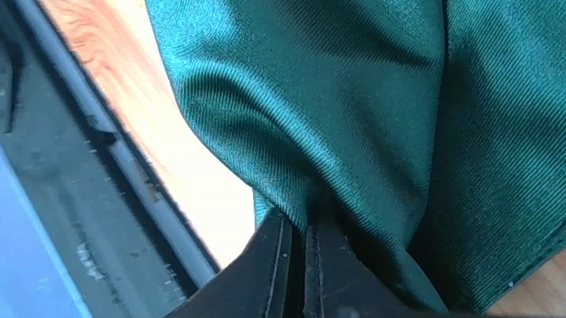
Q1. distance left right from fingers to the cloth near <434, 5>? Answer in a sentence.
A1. I need to move sideways to line up with the cloth near <434, 5>, and the move is 0.032 m right.

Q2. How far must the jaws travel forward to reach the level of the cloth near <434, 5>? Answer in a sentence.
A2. Measured along the approach axis, the fingertips are short of the cloth near <434, 5> by 0.027 m.

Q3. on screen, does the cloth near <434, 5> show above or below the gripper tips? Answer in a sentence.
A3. The cloth near <434, 5> appears above the gripper tips in the photo.

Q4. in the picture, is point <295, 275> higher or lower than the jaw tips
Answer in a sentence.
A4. In the picture, point <295, 275> appears lower than the jaw tips.

